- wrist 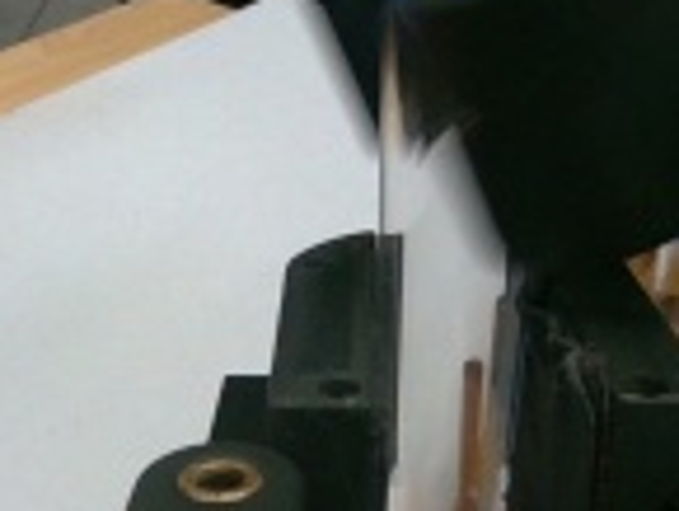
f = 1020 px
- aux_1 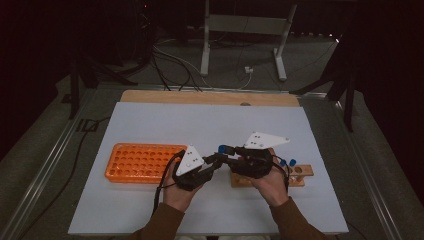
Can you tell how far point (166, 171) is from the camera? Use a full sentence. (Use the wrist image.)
Looking through the camera, point (166, 171) is about 44.5 cm away.
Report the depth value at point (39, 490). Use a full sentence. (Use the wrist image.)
Point (39, 490) lies at roughly 29.6 cm from the camera.
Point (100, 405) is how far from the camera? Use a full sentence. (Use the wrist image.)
The picture puts point (100, 405) at a depth of 32.6 cm.
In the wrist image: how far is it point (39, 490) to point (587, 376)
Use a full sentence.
The estimated distance from point (587, 376) to point (39, 490) is 25.2 cm.
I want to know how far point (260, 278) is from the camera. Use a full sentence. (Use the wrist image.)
Point (260, 278) sits 38.3 cm from the camera.
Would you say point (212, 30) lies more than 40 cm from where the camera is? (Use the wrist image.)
yes
